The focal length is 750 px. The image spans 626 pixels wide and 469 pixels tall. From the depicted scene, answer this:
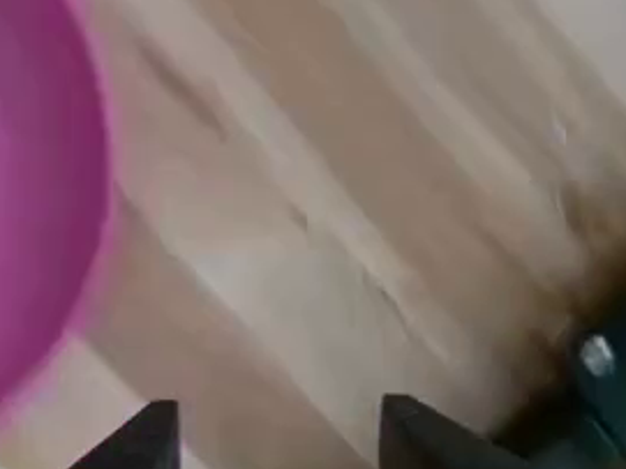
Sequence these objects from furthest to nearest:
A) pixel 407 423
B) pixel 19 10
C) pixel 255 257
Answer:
1. pixel 255 257
2. pixel 19 10
3. pixel 407 423

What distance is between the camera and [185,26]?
235mm

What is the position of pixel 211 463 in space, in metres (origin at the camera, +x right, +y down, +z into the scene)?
(-0.037, 0.082, 0.260)

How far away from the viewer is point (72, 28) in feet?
0.741

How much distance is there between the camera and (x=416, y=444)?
0.088 m

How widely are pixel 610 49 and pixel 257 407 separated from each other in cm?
16.5

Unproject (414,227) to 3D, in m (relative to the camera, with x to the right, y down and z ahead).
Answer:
(0.033, -0.002, 0.260)

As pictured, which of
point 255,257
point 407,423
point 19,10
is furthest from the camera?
point 255,257

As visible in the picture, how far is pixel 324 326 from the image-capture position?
0.260 meters

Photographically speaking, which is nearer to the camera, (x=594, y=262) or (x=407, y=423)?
(x=407, y=423)

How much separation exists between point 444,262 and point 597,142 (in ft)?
0.206

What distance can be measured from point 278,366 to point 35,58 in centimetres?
12.8

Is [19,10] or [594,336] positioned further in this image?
[594,336]

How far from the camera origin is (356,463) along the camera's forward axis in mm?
270

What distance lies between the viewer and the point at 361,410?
267mm

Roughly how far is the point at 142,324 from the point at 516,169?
135 millimetres

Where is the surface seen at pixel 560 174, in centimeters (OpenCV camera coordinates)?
(8.1, -1.9, 26.6)

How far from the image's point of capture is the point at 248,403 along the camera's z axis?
25.9cm

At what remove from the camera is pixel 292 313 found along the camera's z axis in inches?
10.10

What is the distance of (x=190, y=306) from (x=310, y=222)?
0.049 meters

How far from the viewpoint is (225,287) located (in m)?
0.251

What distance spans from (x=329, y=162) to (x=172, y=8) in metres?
0.069
